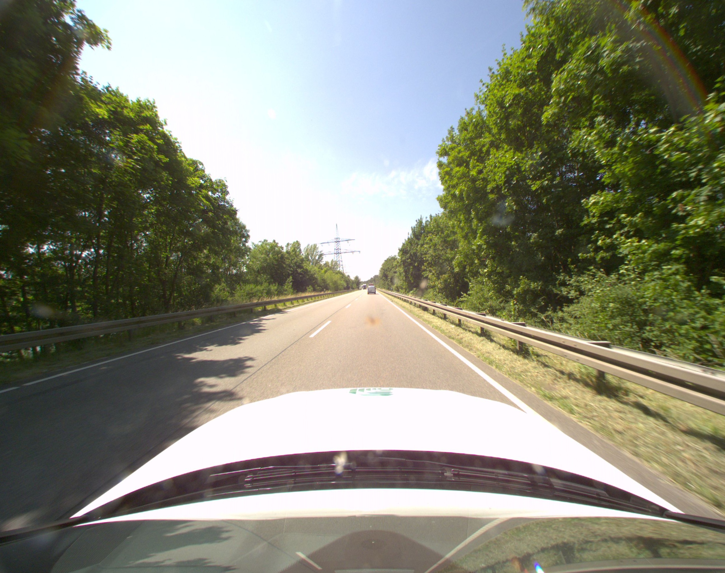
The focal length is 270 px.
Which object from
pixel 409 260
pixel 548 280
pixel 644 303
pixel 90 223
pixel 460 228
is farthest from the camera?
pixel 409 260

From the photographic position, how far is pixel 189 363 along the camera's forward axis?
5.51 meters

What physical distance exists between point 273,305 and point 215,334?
1063 centimetres

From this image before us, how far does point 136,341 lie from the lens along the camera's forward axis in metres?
7.76

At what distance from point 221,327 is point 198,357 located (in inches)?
202

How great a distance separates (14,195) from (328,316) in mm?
10583

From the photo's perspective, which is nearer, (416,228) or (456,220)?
(456,220)

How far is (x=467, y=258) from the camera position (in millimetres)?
19974

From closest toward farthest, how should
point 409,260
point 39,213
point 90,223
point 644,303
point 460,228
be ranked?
point 644,303
point 39,213
point 90,223
point 460,228
point 409,260

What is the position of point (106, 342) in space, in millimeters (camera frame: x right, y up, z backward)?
(-8425, -1845, -8764)

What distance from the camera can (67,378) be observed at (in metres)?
4.72

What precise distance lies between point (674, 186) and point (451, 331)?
613 cm

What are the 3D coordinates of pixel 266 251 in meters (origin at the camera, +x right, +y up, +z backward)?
(-15.95, 5.28, -42.86)

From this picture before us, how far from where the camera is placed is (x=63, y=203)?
7.04m

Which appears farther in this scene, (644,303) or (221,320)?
(221,320)

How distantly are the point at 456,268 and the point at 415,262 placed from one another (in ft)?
67.7

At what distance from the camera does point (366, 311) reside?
16533mm

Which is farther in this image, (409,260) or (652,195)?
(409,260)

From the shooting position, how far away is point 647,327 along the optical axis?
6039mm

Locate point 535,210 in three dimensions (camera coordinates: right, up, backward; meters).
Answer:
(6.67, 2.91, -10.77)

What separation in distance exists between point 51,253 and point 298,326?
24.6ft

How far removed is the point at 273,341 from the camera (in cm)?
780

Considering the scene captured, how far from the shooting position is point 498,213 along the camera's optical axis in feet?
35.6
